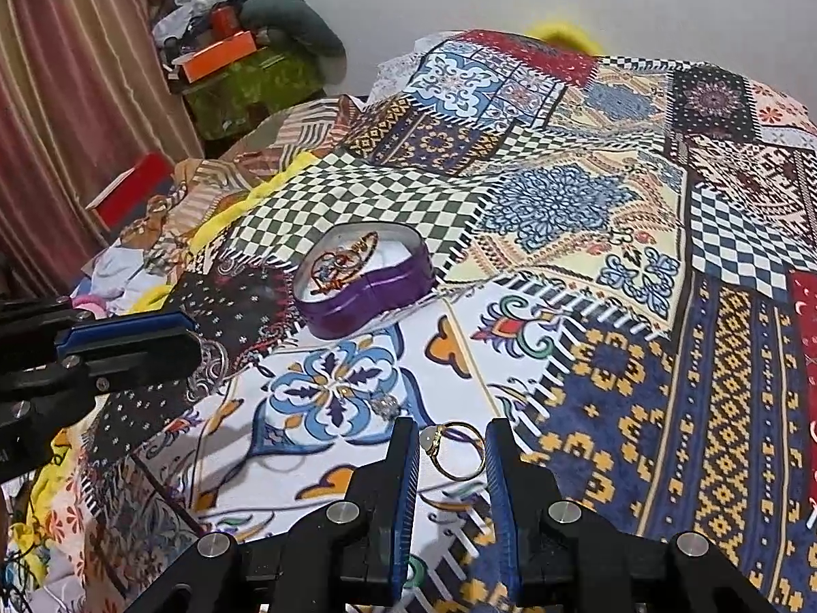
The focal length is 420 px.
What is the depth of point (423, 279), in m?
0.294
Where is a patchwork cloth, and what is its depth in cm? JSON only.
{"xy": [653, 248], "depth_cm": 25.8}
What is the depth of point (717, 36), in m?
0.838
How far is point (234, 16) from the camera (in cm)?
107.4
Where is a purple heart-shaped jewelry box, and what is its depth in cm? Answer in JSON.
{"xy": [384, 288], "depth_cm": 28.6}
